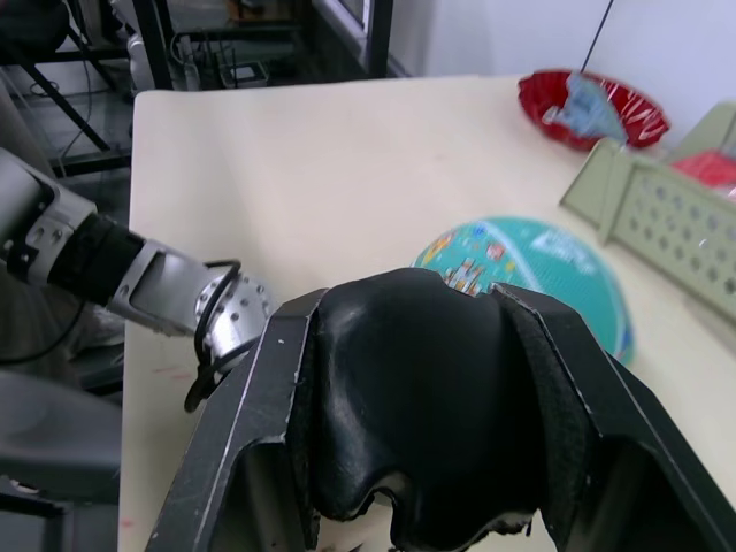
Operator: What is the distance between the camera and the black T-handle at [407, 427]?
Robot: 6.7 centimetres.
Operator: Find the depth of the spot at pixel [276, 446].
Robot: 5.7 centimetres.
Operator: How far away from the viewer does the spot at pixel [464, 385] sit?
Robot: 7.2 centimetres.
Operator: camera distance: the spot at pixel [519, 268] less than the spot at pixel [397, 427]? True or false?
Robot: False.
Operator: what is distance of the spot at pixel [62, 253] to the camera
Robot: 29.7 centimetres.
